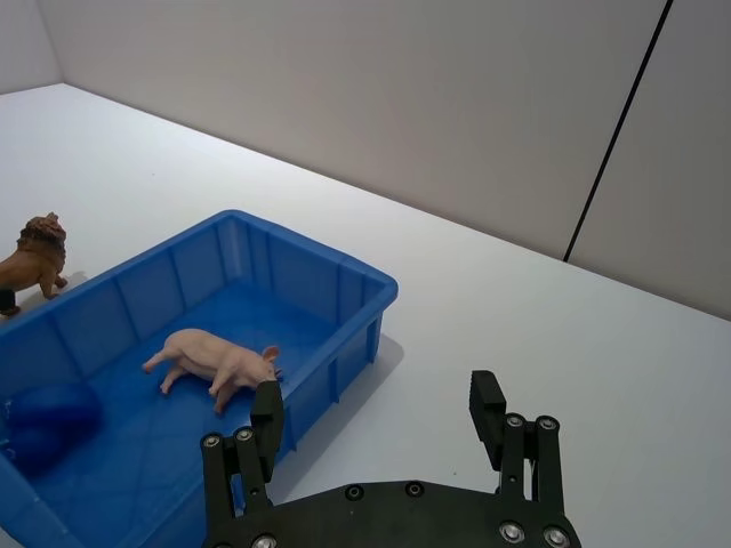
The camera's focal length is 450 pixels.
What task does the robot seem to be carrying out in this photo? It seems to be sorting toys into or out of a container.
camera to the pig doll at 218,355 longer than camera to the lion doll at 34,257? No.
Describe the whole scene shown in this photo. A black two-fingered gripper reaches over a white table in front of a pale wall. A blue plastic bin on the left holds a pink toy pig and a dark blue object, and a brown toy lion stands on the table beyond the bin.
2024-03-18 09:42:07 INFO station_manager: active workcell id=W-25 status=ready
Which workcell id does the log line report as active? W-25
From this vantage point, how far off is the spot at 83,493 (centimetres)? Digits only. 26
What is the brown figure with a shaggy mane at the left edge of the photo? A toy lion
